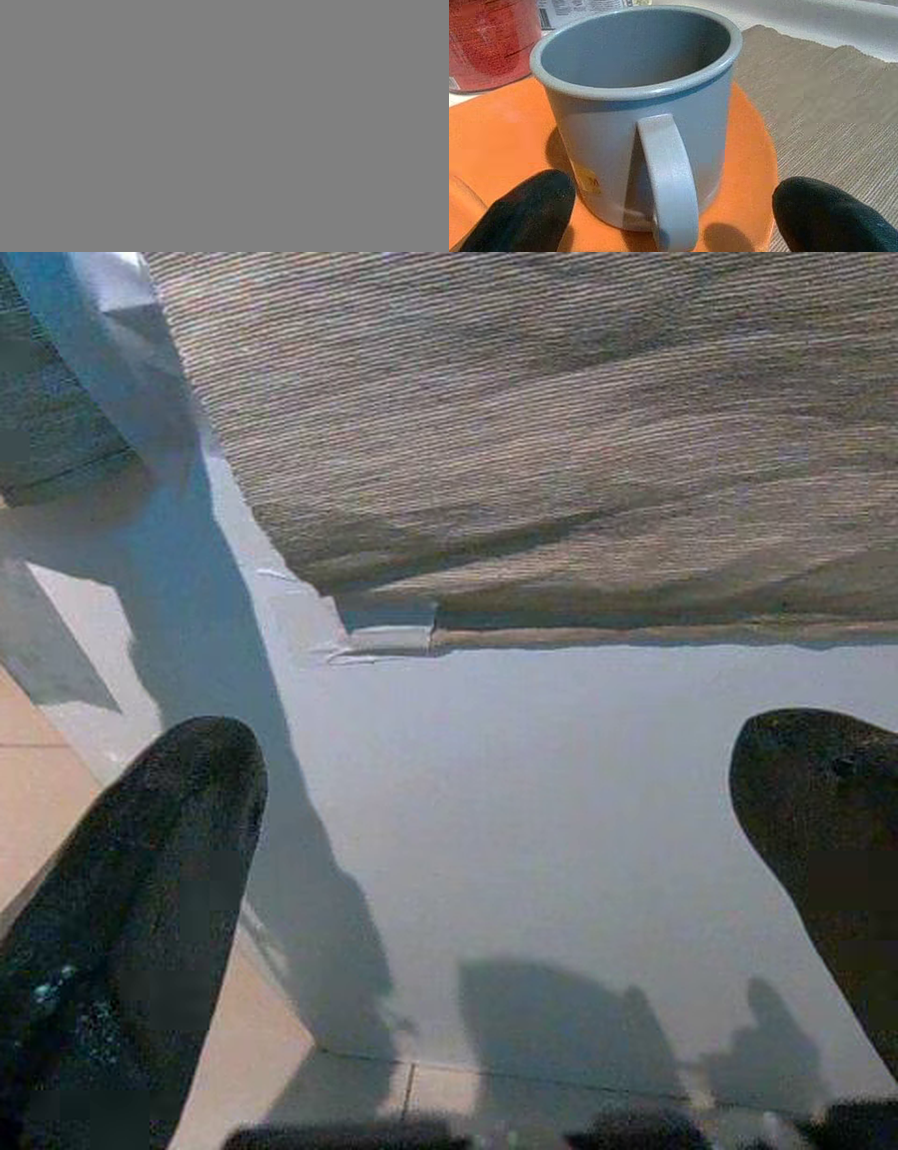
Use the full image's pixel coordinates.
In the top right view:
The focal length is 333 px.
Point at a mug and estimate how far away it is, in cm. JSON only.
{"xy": [639, 113], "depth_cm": 10.7}
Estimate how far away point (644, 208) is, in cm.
13.8
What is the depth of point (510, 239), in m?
0.07
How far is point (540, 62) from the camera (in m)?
0.13
